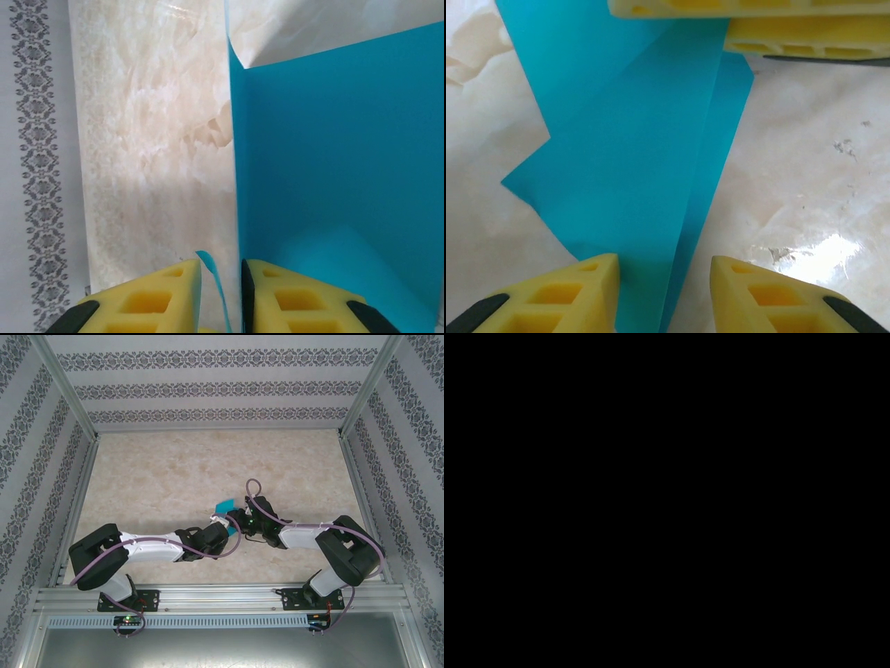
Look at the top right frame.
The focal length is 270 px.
Measured sideways from the fingers, the position of the paper at 634,159 is 0.5 in to the left.
The gripper-frame vertical offset from the gripper line to the paper at 634,159 comes out to 1.0 in up.
